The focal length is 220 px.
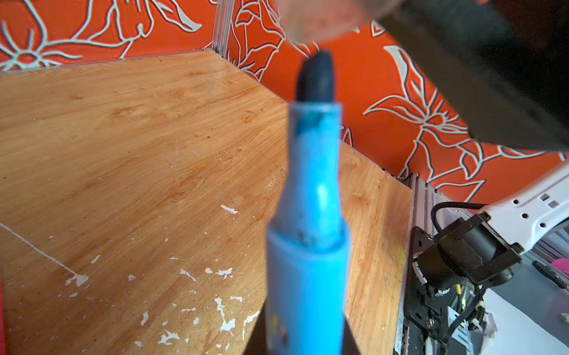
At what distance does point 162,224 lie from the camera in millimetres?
310

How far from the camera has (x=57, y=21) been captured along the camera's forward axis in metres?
0.418

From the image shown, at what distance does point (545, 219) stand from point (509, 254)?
0.057 metres

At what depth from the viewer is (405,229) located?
1.536ft

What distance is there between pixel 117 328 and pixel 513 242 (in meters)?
0.467

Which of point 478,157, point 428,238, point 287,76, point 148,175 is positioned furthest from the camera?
point 287,76

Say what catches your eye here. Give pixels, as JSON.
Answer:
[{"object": "blue pen", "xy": [307, 250]}]

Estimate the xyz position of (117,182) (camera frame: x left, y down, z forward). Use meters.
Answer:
(0.231, 0.006, 0.326)

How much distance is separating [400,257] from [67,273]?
471 mm

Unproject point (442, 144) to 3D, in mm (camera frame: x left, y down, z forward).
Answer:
(-421, -84, 571)

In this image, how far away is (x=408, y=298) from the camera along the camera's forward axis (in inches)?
14.18

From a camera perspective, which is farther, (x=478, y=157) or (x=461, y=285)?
(x=478, y=157)

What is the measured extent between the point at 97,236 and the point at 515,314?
2.294 feet

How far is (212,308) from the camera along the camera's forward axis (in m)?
0.270

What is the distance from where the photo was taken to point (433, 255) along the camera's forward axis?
0.369m

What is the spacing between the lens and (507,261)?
283 mm

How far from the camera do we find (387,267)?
391 millimetres

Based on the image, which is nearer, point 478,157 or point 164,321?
point 164,321
